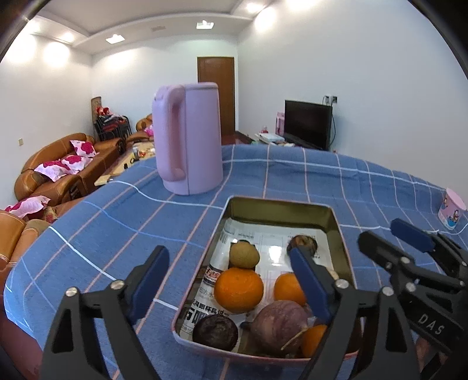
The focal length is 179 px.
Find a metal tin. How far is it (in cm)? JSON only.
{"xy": [281, 204], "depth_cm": 24.3}
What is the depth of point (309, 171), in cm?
37.5
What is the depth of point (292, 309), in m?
0.11
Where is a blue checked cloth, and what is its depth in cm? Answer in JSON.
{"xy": [292, 176], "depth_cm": 38.2}
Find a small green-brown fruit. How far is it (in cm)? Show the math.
Pixel: (243, 255)
Opposite edges: (243, 268), (245, 240)
Size in pixels = sqrt((245 - 243)**2 + (268 - 240)**2) = 28 px
Real size ~ 2.7 cm
Distance = focal length * real size / size in pixels = 179 * 2.7 / 28 = 17.3 cm
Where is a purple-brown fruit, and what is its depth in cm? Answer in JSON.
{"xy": [279, 324], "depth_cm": 9.9}
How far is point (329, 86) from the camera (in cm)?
128.0
